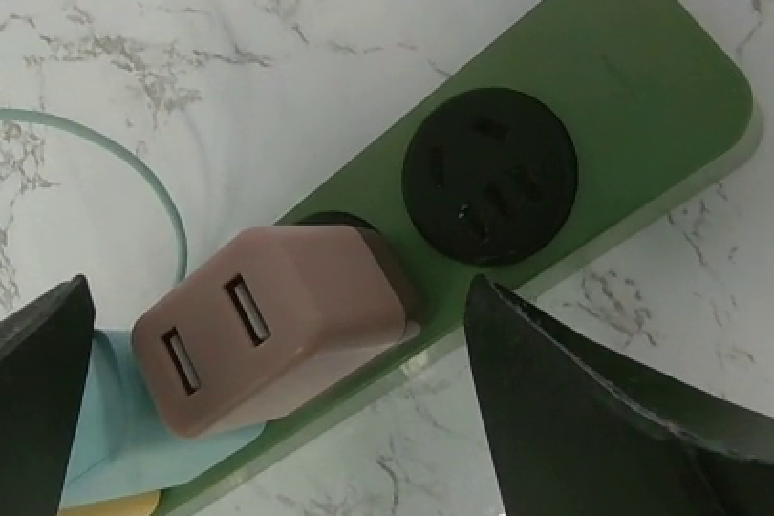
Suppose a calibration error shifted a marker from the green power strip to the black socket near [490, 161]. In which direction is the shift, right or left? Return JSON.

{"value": "left"}

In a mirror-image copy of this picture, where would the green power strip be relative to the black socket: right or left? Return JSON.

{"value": "left"}

